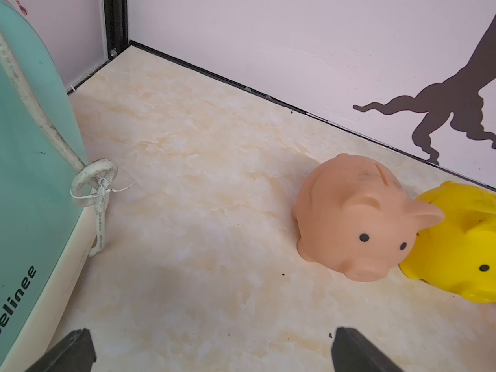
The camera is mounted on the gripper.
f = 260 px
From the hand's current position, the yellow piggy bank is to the right.
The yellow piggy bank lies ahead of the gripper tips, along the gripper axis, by 135 millimetres.
